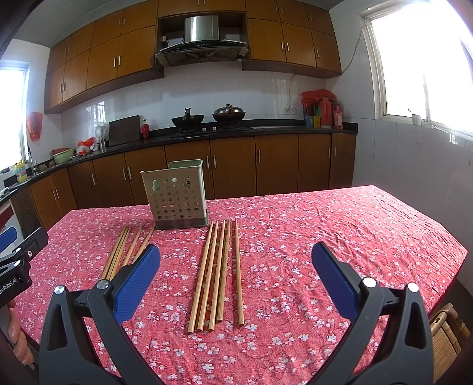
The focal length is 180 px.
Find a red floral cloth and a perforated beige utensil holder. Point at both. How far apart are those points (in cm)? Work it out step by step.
Red floral cloth: at (294, 326), depth ≈ 17.3 cm
Perforated beige utensil holder: at (174, 190), depth ≈ 36.9 cm
Gap across the image ≈ 26.4 cm
Depth gap = 36.9 − 17.3 = 19.6 cm
Straight-line distance = √(gap across the image² + depth gap²) = √(26.4² + 19.6²) = 32.9 cm
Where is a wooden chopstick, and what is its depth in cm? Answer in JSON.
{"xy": [209, 234], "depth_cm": 37.0}
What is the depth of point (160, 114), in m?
1.772
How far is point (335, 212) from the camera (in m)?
0.433
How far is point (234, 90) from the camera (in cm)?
181.4
